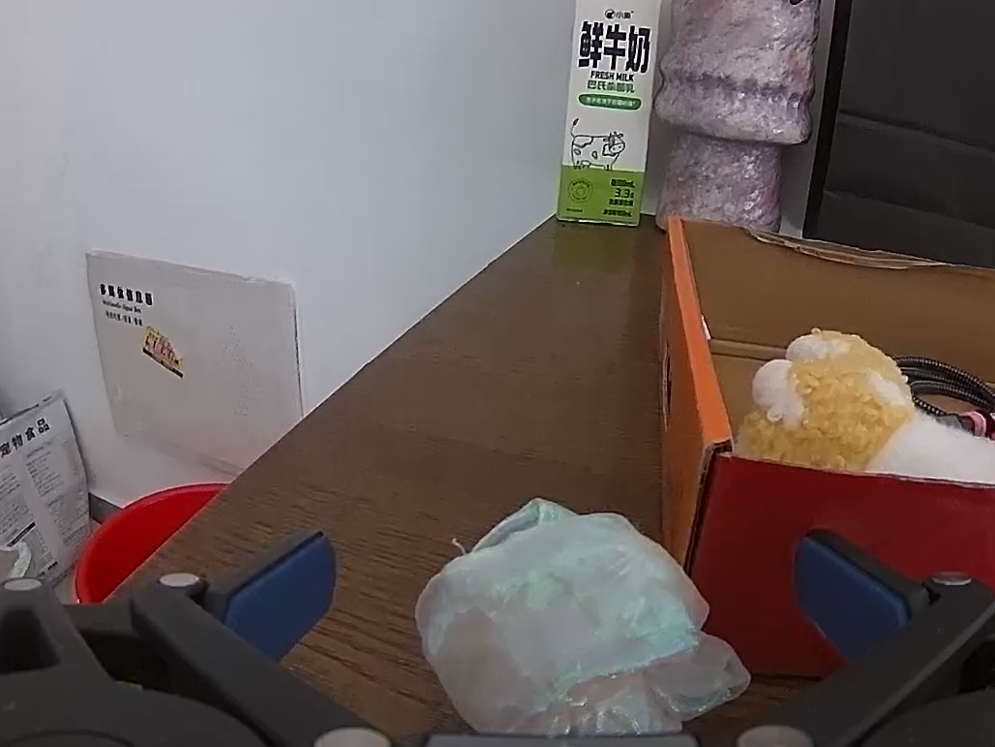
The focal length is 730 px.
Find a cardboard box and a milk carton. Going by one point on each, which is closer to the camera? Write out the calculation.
Cardboard box: pixel (741, 293), depth ≈ 37.3 cm
Milk carton: pixel (601, 157), depth ≈ 60.9 cm
Depths: 37.3 < 60.9
Closer to the camera: cardboard box
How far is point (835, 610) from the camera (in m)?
0.115
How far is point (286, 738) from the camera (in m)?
0.059
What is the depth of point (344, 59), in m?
0.736
